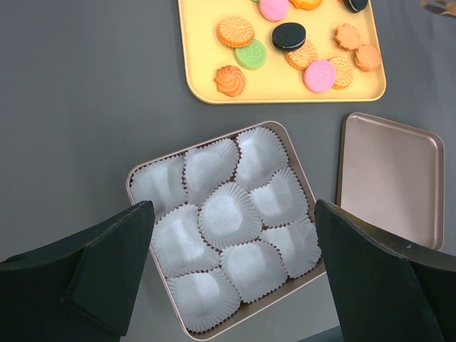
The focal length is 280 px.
### Would the claim 'the pink cookie seen at (318, 78) sits to the left of the orange cookie seen at (235, 31) from the camera's view' be accurate?
no

### If I'm looking into the lens and want the pink cookie seen at (318, 78) moved next to the orange cookie seen at (235, 31), do I move it to my right or left?
right

